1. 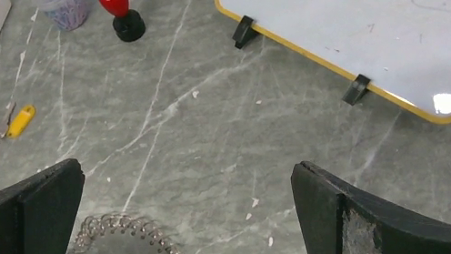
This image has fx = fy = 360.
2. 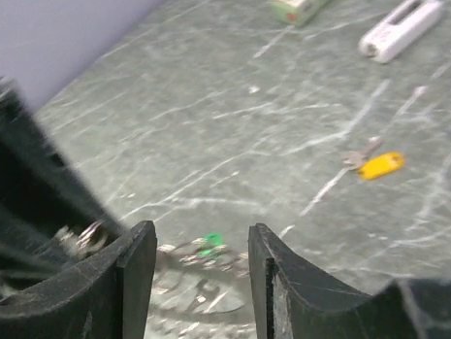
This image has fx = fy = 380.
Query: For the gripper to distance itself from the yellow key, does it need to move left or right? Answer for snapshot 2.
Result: Left.
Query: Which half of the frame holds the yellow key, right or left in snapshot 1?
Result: Left.
